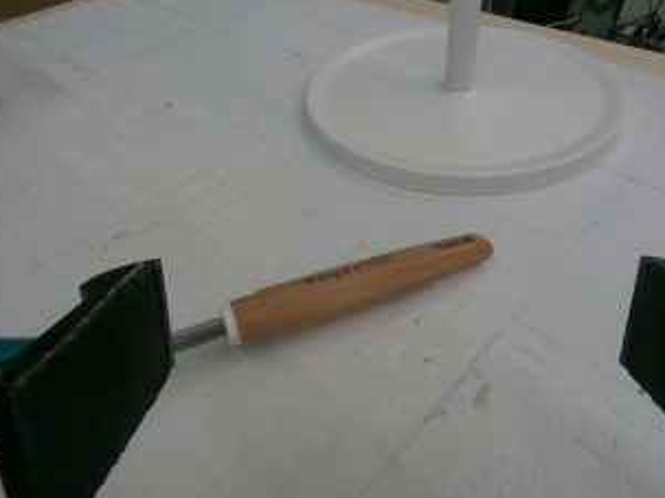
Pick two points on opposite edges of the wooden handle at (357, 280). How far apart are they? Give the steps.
Real size ≈ 1.8 cm
Endpoints: (353, 264), (365, 306)
Size in pixels = √((365 - 353)² + (306 - 264)²) = 44 px
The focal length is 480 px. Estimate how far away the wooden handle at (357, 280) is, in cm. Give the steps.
Depth = focal length · real size / size in pixels = 480 · 1.8 / 44 = 19.6 cm
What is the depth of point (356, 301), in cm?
19.3
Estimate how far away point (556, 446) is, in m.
0.158
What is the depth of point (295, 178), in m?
0.274
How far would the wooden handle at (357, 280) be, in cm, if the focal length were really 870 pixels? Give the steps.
Depth = focal length · real size / size in pixels = 870 · 1.8 / 44 = 35.6 cm
